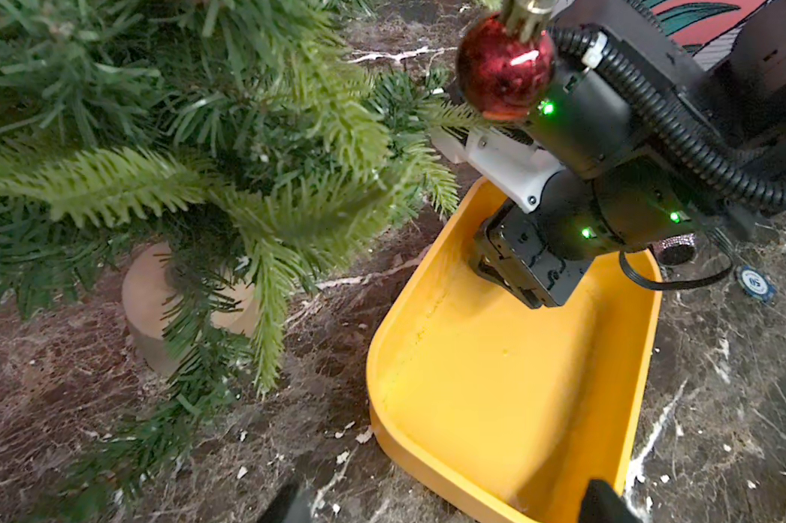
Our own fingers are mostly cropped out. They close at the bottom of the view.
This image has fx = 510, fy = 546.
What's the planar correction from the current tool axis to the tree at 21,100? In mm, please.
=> Left by 109 mm, up by 55 mm
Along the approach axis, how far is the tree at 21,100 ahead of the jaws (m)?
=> Approximately 0.068 m
